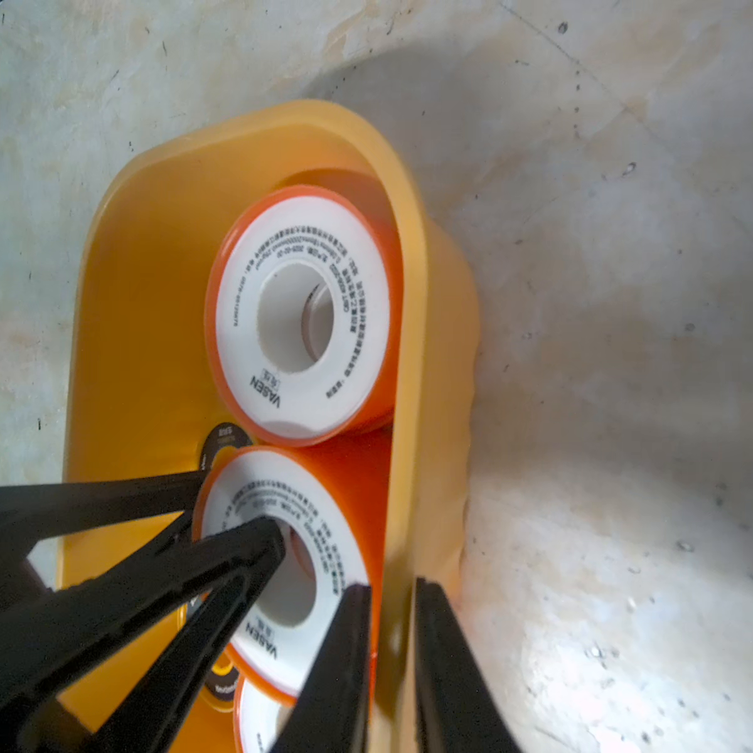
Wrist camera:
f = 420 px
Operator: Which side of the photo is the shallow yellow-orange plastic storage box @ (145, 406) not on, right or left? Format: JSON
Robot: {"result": "right"}
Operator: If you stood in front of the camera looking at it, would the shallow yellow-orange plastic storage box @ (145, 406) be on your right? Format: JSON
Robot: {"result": "yes"}
